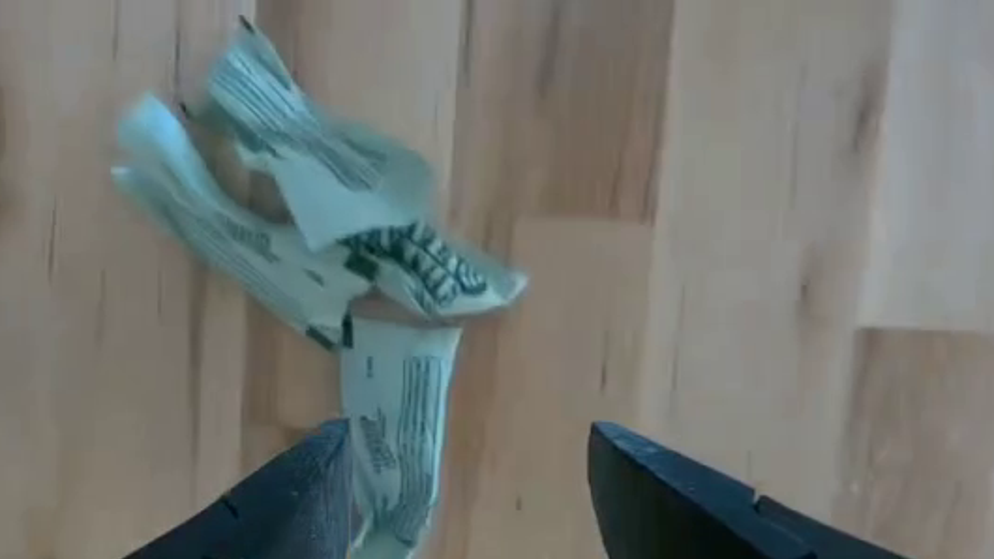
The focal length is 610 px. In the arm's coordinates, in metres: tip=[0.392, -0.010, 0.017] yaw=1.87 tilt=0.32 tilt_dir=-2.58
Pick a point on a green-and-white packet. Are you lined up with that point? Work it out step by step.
Green-and-white packet: at (396, 364)
Spot straight below the gripper: (473, 417)
Gap right in the image ≈ -0.017 m
Gap up in the image ≈ 0.013 m
Image right, in the arm's axes = (cos(yaw), sin(yaw)) = (cos(1.87), sin(1.87)) = (-0.295, 0.956)
Image up, in the arm's axes = (-sin(yaw), cos(yaw)) = (-0.956, -0.295)
Move = gap right × image right + gap up × image up = -0.017 × (-0.295, 0.956) + 0.013 × (-0.956, -0.295) = (-0.007, -0.020) m
Target = tip + move = (0.392, -0.010) + (-0.007, -0.020) = (0.385, -0.030) m
Distance to move = √((-0.007)² + (-0.020)²) = 0.021 m
Lined up (within 0.02 m)? 0.021 ≥ 0.02, so no
